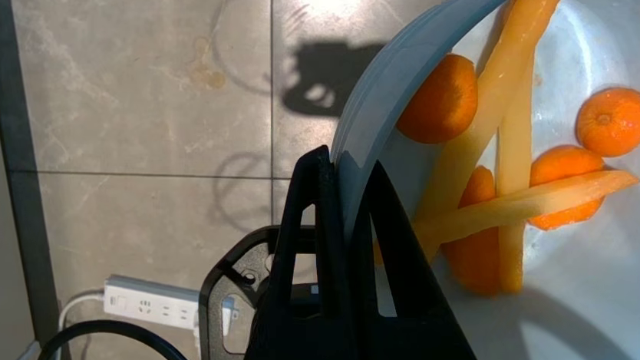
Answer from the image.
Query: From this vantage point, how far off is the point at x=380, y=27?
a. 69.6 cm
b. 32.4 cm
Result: a
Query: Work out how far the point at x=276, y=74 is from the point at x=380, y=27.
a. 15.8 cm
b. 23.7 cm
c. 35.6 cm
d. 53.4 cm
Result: a
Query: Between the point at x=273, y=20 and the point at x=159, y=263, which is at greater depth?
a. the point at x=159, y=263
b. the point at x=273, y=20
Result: a
